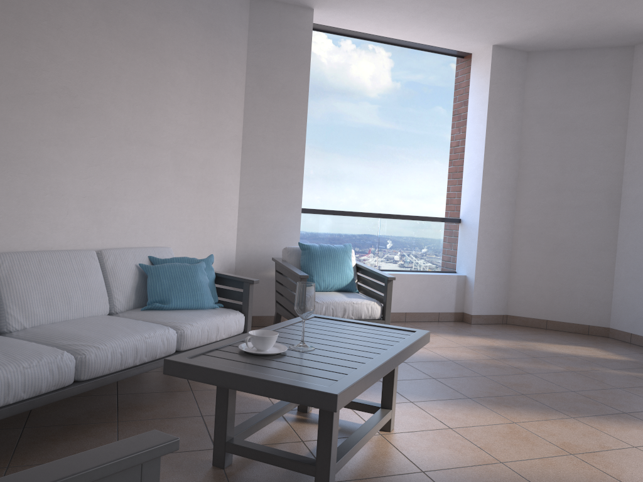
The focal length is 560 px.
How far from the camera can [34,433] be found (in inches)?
97.1

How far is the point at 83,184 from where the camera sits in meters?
3.36

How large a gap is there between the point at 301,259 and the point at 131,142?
1667 millimetres

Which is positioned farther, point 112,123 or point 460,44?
point 460,44

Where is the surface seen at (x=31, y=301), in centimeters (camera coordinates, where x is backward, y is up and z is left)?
(-276, -30, 144)

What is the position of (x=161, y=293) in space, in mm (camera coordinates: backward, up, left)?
(-3367, -317, 970)

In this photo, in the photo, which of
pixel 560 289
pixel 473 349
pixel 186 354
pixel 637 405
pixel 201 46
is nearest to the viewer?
pixel 186 354

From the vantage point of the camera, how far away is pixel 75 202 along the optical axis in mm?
3322

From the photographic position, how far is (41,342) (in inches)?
100

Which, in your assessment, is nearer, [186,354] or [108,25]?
[186,354]

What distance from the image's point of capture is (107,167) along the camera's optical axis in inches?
139

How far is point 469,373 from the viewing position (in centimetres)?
392

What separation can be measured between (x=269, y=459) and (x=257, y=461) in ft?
0.68

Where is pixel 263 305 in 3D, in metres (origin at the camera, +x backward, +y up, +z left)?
(-5.05, -0.59, 0.53)

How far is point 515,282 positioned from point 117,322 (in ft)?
14.4

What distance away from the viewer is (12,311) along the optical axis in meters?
2.68

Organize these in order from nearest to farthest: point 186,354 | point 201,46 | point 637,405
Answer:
point 186,354 < point 637,405 < point 201,46

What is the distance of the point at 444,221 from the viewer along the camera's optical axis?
6036 millimetres

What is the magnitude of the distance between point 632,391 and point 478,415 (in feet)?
4.58

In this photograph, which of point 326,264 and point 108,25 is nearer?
point 108,25

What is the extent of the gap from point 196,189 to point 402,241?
243cm

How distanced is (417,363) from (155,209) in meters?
2.20

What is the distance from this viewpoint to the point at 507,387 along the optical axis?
11.9 feet
